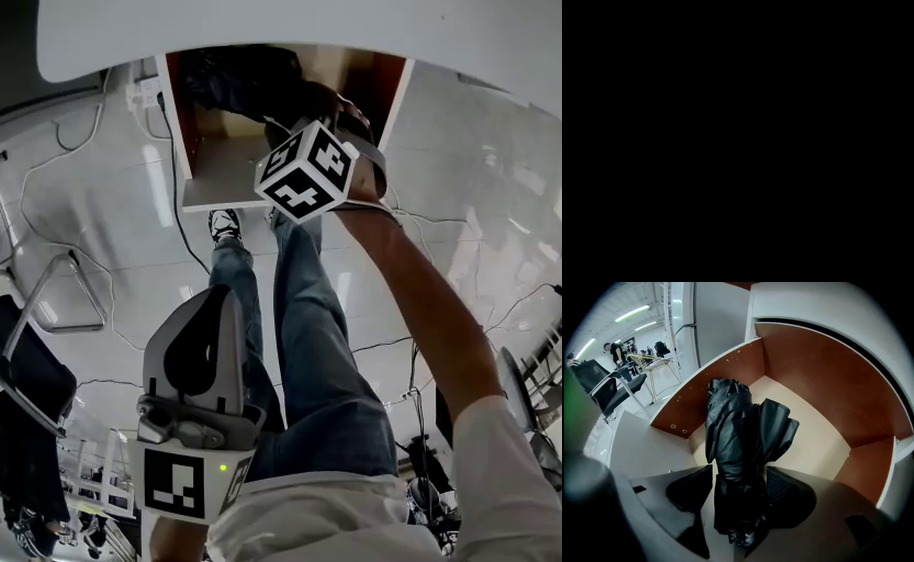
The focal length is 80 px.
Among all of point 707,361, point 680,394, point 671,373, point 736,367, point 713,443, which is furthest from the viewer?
point 671,373

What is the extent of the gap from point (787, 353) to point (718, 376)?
0.12m

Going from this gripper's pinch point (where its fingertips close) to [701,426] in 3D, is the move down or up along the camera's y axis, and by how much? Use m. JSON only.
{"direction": "up", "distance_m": 0.047}

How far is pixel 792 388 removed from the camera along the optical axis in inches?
5.93

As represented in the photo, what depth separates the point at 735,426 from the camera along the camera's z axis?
3.45 inches

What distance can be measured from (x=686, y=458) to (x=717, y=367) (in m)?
0.17

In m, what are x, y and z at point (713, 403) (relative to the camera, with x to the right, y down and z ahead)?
(-0.030, -0.025, 0.095)

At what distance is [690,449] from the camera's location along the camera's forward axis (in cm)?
16.8

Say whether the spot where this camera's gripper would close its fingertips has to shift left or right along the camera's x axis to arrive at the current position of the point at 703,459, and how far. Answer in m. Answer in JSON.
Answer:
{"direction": "left", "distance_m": 0.063}

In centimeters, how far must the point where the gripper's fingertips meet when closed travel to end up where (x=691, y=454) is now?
11.0

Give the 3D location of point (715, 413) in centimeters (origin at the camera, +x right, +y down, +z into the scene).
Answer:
(-2.6, -1.2, 8.9)

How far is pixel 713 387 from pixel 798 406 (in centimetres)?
16.0

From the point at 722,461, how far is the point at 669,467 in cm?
8.6

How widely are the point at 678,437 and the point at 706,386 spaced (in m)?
0.12

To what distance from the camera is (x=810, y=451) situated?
112mm

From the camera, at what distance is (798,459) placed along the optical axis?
0.378ft

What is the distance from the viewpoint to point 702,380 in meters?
0.12

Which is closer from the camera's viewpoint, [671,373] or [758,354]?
[758,354]

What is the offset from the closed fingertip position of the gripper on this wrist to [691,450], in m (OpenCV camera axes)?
(-0.099, 0.005, 0.061)

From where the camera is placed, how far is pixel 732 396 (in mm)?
93

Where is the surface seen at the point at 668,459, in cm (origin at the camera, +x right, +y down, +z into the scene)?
(-10.8, 5.5, 10.0)

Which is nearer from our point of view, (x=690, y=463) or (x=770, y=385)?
(x=690, y=463)

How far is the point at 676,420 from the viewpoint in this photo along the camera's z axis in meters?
0.13

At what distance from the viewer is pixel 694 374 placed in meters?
0.11

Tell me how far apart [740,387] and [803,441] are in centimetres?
13.9

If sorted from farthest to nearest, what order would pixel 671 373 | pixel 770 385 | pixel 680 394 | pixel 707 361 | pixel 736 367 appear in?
pixel 671 373 > pixel 707 361 > pixel 770 385 > pixel 736 367 > pixel 680 394

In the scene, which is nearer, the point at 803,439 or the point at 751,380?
the point at 803,439
